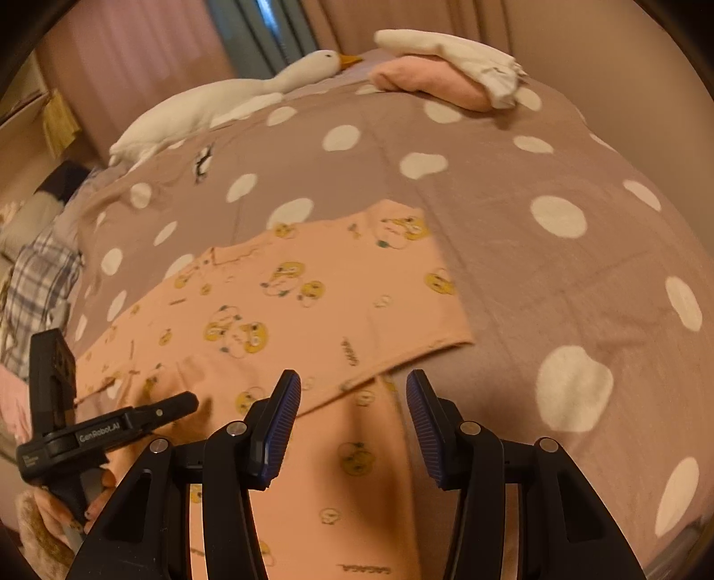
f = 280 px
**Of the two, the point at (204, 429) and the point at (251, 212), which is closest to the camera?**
point at (204, 429)

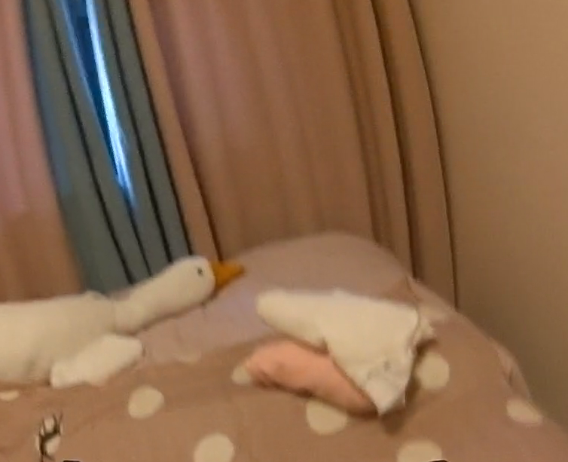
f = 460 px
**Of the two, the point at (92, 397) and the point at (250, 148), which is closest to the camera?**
point at (92, 397)

